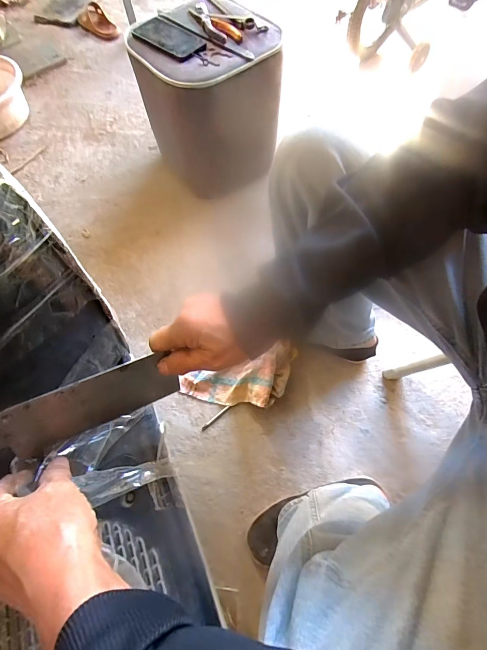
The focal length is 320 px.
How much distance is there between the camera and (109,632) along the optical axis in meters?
0.172

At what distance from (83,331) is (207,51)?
2.027 ft

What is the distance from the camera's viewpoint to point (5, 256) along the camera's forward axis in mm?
199

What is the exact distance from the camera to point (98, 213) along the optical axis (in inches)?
32.75

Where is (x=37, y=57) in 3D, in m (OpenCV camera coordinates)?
(-0.688, -0.895, 0.988)

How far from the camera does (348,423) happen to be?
656mm

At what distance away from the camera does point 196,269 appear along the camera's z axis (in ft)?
2.644

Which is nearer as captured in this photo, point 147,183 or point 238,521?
point 238,521

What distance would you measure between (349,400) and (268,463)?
0.209 meters

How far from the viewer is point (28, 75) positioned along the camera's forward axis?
38.14 inches

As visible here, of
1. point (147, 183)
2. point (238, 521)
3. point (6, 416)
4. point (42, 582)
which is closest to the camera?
point (42, 582)

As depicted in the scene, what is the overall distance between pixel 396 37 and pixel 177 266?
1.144 meters

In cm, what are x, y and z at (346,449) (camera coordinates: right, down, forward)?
(20.2, 23.9, 64.0)

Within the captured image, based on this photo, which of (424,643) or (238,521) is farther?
(238,521)

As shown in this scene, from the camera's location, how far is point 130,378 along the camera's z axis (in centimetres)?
29.9

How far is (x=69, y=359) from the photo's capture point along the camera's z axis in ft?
0.956

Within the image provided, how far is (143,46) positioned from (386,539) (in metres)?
0.856

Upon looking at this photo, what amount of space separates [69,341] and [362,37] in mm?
1369

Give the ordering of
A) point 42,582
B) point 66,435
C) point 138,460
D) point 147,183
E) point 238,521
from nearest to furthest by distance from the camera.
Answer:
point 42,582
point 66,435
point 138,460
point 238,521
point 147,183

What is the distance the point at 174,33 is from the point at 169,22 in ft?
0.153

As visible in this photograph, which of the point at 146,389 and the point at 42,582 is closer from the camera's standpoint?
the point at 42,582

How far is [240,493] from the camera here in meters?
0.607

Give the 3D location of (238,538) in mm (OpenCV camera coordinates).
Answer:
(-9, 373, 583)
